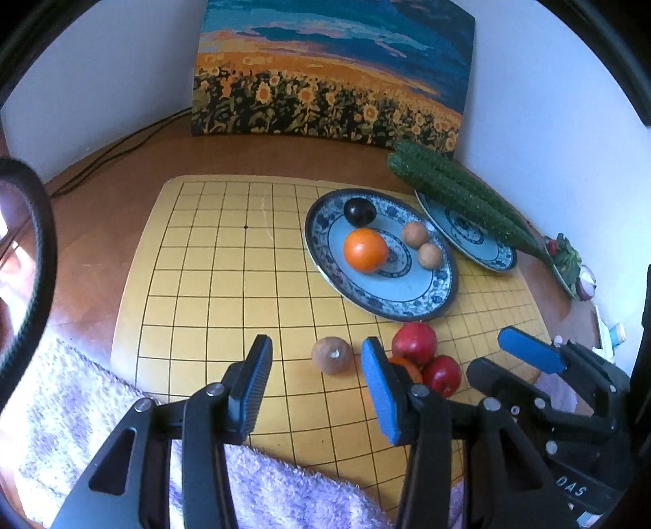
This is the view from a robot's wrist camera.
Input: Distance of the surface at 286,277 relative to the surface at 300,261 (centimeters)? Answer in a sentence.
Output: I'd say 1.9 centimeters.
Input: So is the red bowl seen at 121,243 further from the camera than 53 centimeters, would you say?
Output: I don't see any red bowl in this image.
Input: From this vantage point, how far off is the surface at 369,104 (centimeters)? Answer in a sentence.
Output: The camera is 32.6 centimeters from the surface at 369,104.
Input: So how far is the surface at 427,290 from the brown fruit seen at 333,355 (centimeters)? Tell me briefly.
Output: About 11.4 centimeters.
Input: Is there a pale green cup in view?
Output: No.
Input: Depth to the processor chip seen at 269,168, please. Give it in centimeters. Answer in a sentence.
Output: I don't see a processor chip.
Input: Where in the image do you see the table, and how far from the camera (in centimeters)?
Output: 122,171, 22.1 centimeters
